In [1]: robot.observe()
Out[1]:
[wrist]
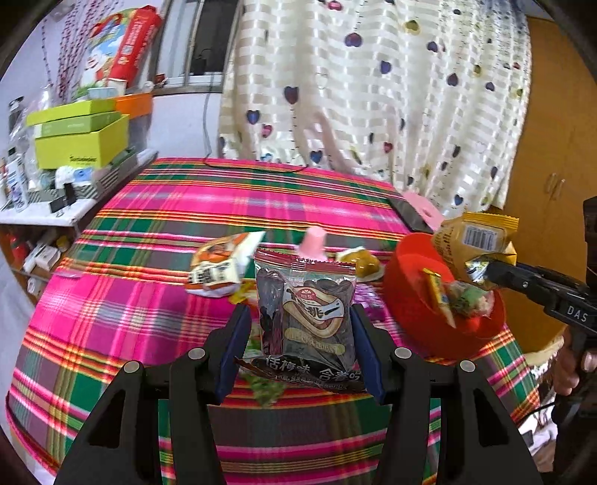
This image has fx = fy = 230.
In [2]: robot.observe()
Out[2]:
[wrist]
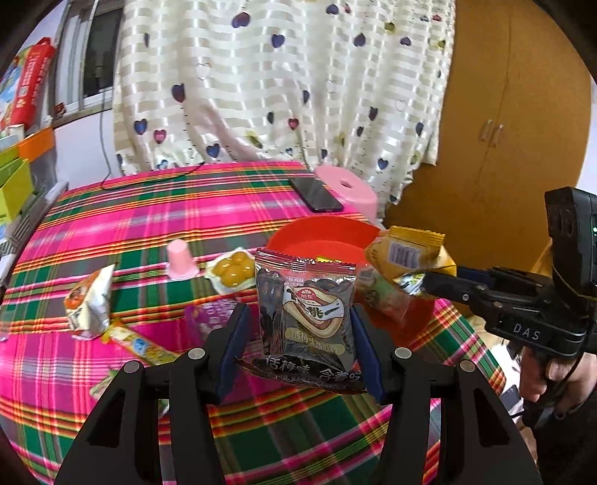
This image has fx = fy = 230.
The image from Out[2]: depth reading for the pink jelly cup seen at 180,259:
25.8 cm
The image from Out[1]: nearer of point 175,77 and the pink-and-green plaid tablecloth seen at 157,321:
The pink-and-green plaid tablecloth seen at 157,321
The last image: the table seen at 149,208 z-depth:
37.8 cm
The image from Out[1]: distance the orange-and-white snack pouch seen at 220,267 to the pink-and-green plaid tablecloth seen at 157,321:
9.5 cm
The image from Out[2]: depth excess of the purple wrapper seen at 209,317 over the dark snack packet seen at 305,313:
9.6 cm
